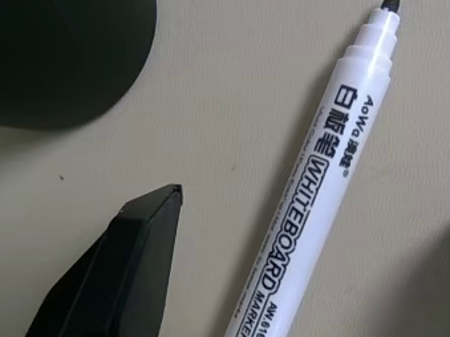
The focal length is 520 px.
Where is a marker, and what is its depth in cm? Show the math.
Location: (303, 204)
Endpoints: (280, 200), (333, 222)
Apparent size = sqrt((333 - 280)^2 + (222 - 200)^2) = 57 px
Actual size ≈ 1.4 cm
Depth = focal length * actual size / apparent size = 520 * 1.4 / 57 = 12.8 cm
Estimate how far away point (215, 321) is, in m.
0.14
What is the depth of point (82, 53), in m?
0.11
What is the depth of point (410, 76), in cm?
12.9
